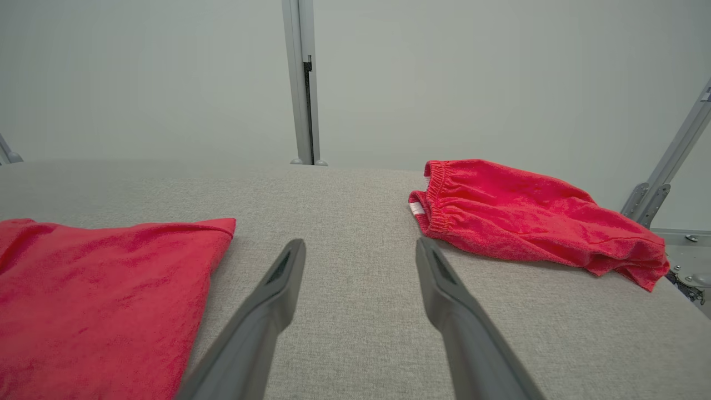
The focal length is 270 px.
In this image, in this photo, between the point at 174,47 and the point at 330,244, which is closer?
the point at 330,244

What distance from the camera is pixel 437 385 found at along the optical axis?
0.569ft

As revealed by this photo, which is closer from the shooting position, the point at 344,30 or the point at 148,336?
the point at 148,336

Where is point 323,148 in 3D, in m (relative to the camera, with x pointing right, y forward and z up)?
(-0.094, 0.780, 0.211)

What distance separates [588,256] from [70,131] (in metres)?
1.257

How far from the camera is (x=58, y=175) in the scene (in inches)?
16.59

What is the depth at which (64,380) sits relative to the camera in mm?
141

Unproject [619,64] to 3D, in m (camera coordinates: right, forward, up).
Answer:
(0.617, 0.612, 0.369)

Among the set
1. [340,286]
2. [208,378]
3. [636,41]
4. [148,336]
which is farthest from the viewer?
[636,41]

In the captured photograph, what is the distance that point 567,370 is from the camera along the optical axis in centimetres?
18.3

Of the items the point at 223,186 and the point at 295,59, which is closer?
the point at 223,186

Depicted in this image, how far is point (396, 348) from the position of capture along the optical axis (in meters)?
0.191

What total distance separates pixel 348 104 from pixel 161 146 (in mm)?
570

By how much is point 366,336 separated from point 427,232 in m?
0.120

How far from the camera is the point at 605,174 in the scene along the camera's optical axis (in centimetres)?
75.5

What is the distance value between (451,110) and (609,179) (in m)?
0.507

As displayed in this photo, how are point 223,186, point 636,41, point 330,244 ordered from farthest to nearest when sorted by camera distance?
1. point 636,41
2. point 223,186
3. point 330,244

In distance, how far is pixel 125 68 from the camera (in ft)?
2.272

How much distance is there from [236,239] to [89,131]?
906 mm

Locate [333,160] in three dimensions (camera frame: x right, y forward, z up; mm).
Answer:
(-65, 792, 179)

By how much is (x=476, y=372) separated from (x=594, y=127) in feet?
2.972

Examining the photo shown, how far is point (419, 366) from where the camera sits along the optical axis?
182 millimetres

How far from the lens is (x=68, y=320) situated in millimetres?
162
